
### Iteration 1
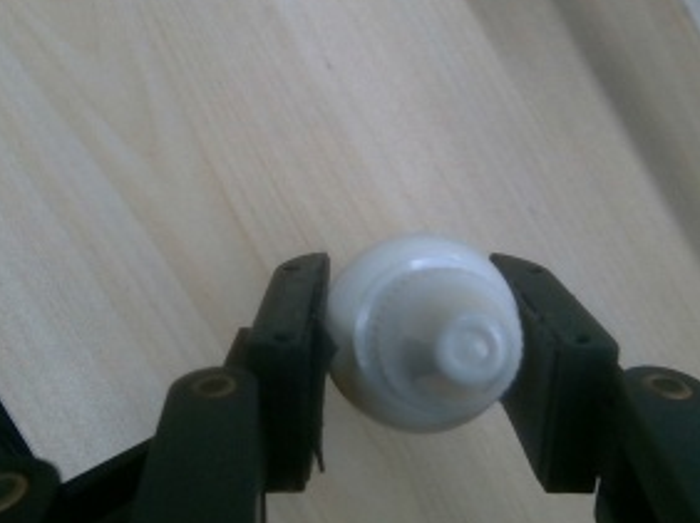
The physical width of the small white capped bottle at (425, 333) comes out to 2.8 centimetres.
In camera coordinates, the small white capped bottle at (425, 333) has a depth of 7.3 centimetres.

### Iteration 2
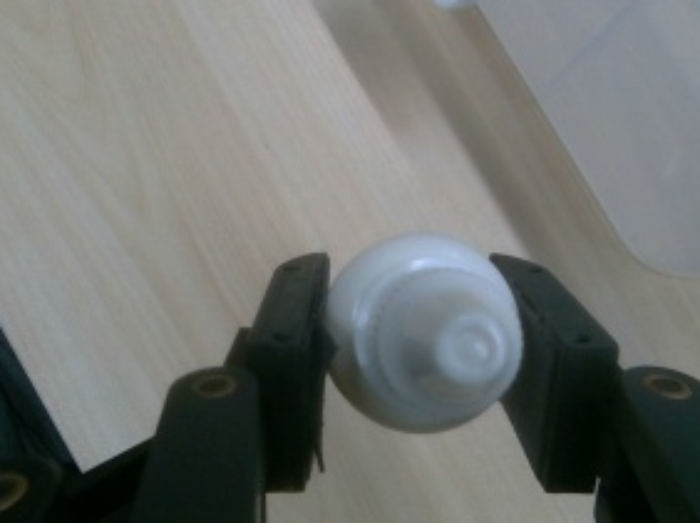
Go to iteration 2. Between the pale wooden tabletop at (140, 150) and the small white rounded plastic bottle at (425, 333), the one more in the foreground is the small white rounded plastic bottle.
